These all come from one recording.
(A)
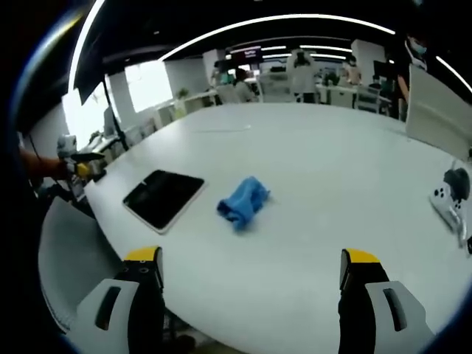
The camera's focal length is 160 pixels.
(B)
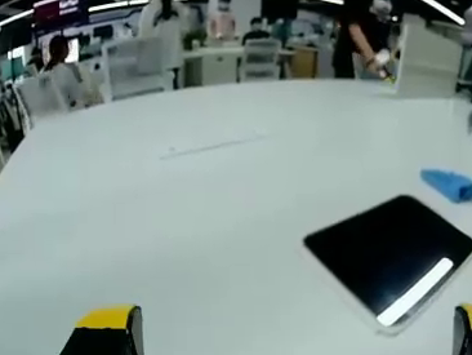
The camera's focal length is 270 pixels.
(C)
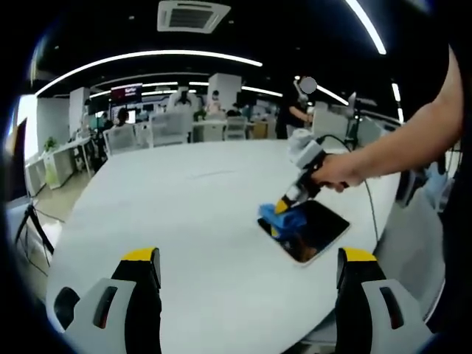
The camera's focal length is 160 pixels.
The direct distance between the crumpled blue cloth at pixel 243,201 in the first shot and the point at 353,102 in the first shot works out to three thousand seventy-three millimetres.
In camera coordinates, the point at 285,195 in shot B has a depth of four hundred twenty-three millimetres.
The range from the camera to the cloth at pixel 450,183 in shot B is three hundred ninety-seven millimetres.
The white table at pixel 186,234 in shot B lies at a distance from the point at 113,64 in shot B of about one thousand seven hundred seventy-nine millimetres.
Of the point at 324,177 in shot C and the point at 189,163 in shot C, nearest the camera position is the point at 324,177 in shot C.
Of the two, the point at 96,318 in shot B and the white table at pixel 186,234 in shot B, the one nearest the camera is the point at 96,318 in shot B.
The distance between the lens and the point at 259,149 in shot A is four hundred forty-nine millimetres.
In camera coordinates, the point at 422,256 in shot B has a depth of two hundred seventy-nine millimetres.
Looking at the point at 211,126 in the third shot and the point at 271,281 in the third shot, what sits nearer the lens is the point at 271,281 in the third shot.
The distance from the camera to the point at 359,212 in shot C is four hundred twenty-two millimetres.
